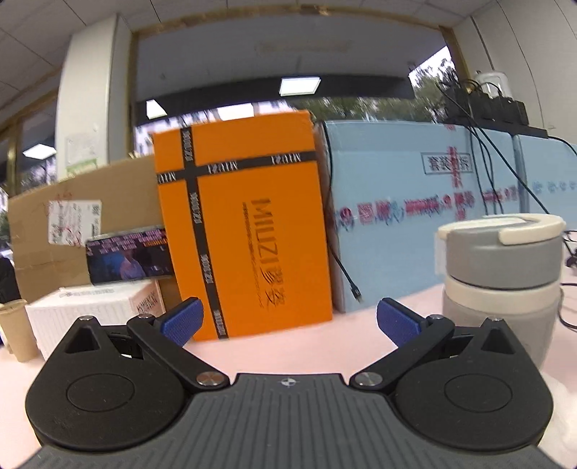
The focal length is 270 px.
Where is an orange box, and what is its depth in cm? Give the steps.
Location: (239, 189)
Endpoints: (167, 237), (322, 216)
Size in pixels = √((322 - 167)² + (237 - 216)²) = 156 px
True size ≈ 20.5 cm
Distance from the camera = focal length · true size / size in pixels = 270 · 20.5 / 156 = 35.5 cm
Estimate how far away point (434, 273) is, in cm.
42.5
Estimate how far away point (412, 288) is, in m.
0.416
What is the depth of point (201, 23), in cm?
186.4
